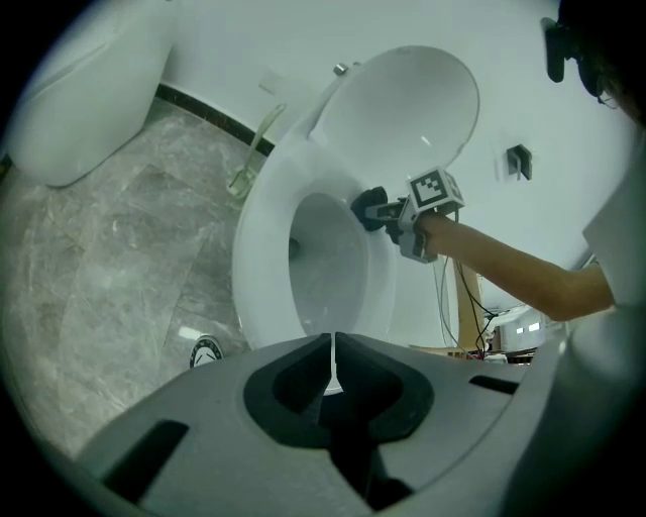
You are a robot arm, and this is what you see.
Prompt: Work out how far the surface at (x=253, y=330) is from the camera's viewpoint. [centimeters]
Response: 15.9 centimeters.

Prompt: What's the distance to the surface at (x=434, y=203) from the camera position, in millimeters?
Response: 203 millimeters from the camera.

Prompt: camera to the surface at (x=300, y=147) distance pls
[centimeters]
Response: Around 24.4 centimeters.

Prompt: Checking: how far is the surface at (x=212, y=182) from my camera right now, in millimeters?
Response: I'd estimate 504 millimeters.

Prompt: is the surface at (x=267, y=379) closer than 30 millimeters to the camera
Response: nope

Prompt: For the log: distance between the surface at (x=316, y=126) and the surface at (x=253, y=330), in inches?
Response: roughly 16.0 inches

